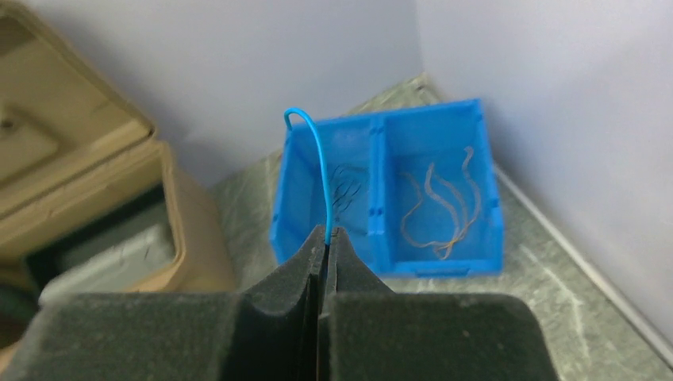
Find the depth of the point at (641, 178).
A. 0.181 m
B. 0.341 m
B
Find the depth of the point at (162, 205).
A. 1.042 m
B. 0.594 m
B
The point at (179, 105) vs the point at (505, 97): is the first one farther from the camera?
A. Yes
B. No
A
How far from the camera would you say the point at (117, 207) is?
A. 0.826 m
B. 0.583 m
B
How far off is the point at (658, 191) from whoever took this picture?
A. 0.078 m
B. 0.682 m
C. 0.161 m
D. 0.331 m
D
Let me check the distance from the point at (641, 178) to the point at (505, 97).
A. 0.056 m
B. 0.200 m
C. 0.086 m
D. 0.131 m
B
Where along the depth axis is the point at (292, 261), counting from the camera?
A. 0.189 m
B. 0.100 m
B
